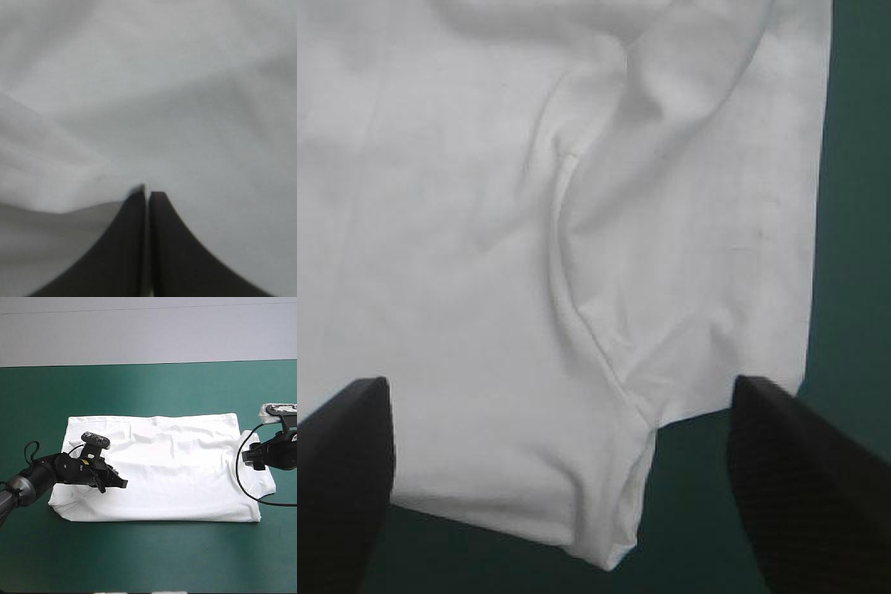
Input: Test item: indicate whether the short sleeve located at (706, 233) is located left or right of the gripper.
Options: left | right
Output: right
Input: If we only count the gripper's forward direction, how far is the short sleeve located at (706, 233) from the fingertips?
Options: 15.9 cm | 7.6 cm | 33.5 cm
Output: 15.9 cm
